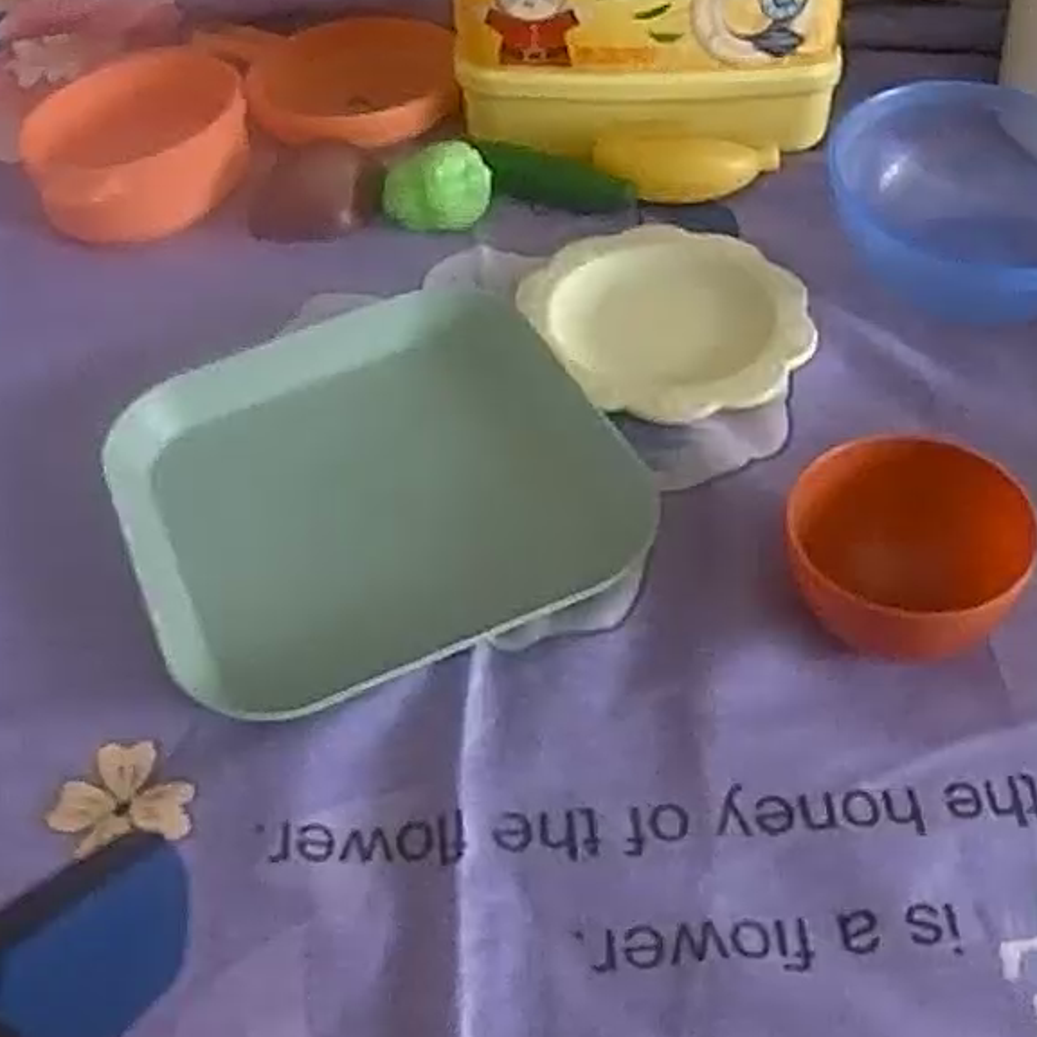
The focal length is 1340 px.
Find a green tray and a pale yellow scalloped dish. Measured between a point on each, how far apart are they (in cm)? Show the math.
Green tray: pixel (350, 497), depth ~ 39.5 cm
Pale yellow scalloped dish: pixel (661, 319), depth ~ 44.8 cm
Offset in the image plane ~ 11.3 cm
Depth offset = 44.8 - 39.5 = 5.3 cm
Straight-line distance = sqrt(offset in the image plane**2 + depth offset**2) = sqrt(11.3**2 + 5.3**2) = 12.5 cm
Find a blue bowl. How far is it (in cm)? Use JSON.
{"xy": [980, 197], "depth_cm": 48.5}
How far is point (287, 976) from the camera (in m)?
0.293
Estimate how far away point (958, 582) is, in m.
0.353
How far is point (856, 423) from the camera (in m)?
0.413
